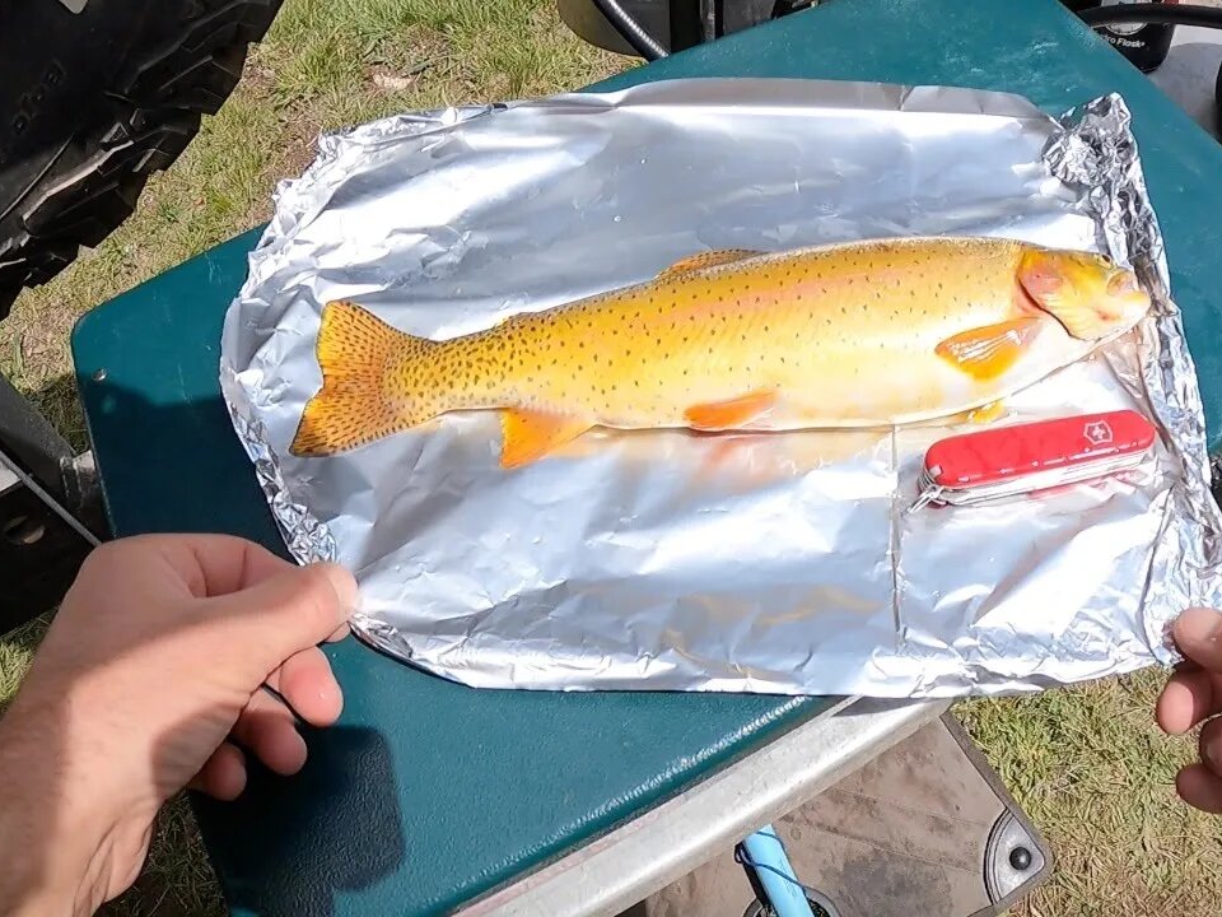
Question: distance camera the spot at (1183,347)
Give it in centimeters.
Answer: 51.9 centimeters

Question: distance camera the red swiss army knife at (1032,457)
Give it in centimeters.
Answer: 48.1 centimeters

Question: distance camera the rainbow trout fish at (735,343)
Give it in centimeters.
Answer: 50.1 centimeters

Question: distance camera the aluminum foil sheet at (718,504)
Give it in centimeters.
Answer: 49.3 centimeters

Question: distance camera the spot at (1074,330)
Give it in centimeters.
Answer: 50.2 centimeters

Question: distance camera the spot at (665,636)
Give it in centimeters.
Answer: 46.3 centimeters

